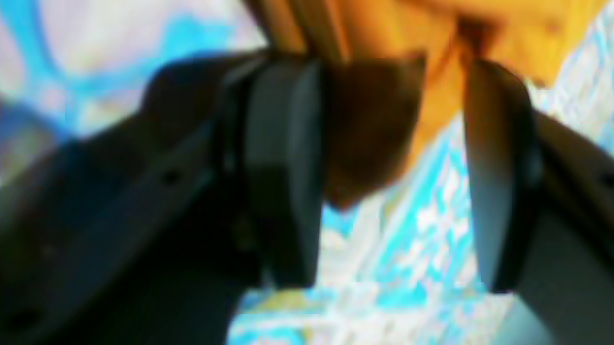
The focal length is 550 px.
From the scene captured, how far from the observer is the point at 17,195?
0.09 meters

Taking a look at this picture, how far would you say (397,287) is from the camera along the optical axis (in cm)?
23.0

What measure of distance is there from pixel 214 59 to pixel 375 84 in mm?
32

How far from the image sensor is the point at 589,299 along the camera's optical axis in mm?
72

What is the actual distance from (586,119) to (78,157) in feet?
1.15

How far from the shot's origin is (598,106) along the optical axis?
365 mm

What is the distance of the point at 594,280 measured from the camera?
70mm

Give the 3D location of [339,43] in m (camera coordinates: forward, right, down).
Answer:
(0.107, 0.007, -0.026)

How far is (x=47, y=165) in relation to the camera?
0.302 ft

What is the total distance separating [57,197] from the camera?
9.6cm

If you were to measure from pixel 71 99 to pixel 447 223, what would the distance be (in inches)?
7.19

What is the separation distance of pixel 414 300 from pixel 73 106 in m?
0.20

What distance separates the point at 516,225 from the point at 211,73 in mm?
62

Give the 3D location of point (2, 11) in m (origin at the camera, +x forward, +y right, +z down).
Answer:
(0.076, -0.039, -0.021)

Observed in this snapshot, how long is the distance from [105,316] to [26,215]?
4.0cm

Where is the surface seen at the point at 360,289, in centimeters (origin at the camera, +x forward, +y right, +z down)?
(20.2, 2.0, 4.2)

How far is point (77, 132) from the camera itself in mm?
93

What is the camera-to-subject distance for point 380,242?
19.8cm
